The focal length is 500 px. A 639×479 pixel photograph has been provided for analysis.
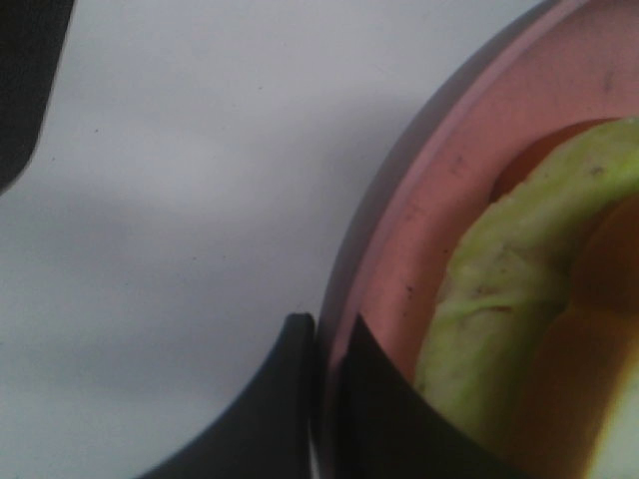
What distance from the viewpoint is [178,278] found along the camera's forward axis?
0.25 m

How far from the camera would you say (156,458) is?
0.912 ft

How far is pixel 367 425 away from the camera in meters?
0.07

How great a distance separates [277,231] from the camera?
26.7 centimetres

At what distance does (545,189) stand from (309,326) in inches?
2.65

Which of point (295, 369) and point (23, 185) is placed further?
point (23, 185)

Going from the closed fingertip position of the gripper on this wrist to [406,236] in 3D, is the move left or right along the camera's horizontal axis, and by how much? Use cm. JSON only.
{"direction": "right", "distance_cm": 2.1}

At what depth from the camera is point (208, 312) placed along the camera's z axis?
0.868ft

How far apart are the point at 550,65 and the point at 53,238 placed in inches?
8.15

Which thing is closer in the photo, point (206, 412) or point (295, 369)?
point (295, 369)

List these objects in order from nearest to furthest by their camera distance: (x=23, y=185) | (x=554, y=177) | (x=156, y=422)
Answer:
(x=554, y=177)
(x=23, y=185)
(x=156, y=422)

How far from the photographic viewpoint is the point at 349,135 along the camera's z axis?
0.27 meters

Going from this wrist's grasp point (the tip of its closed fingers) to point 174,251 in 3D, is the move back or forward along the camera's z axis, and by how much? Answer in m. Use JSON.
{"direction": "forward", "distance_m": 0.127}

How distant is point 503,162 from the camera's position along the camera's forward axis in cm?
12.7

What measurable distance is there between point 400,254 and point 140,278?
16.3cm

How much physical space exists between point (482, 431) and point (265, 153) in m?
0.17

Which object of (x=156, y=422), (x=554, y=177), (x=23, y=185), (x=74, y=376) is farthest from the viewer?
(x=156, y=422)

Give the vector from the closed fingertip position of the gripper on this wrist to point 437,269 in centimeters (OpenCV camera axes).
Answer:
(3.0, -1.8, 0.9)

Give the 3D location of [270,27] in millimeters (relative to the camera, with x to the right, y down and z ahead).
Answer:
(-23, -90, 235)

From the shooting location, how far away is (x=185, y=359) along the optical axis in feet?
0.88

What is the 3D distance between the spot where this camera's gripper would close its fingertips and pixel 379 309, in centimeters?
1.8

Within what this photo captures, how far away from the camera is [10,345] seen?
230 mm

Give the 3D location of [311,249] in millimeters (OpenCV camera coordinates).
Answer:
(-5, 17, 278)

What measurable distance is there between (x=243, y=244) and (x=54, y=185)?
91 millimetres

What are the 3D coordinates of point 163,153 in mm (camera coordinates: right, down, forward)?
(-72, -31, 232)

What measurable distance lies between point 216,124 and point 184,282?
82 millimetres

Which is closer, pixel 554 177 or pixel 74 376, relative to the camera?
pixel 554 177
